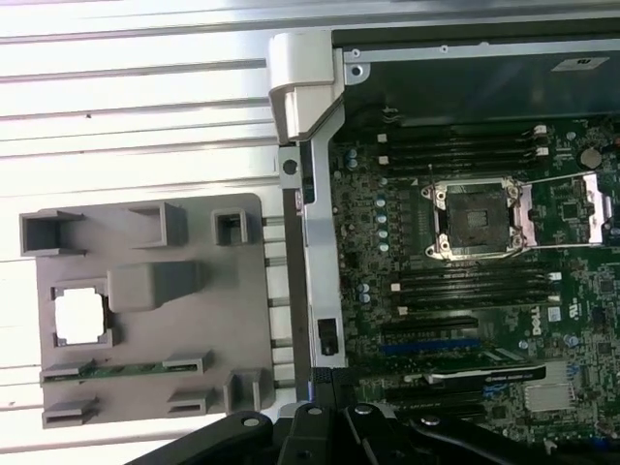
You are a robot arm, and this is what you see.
Operator: Please report the distance between the lens and pixel (x=502, y=19). Use mm. Digits only.
Robot: 392
Operator: Please report the distance between the lens and the green memory stick near (x=121, y=370). Use mm. Digits only.
Robot: 350
Operator: Please report the distance between the lens and pixel (x=83, y=370). Use mm. Digits only.
Robot: 345
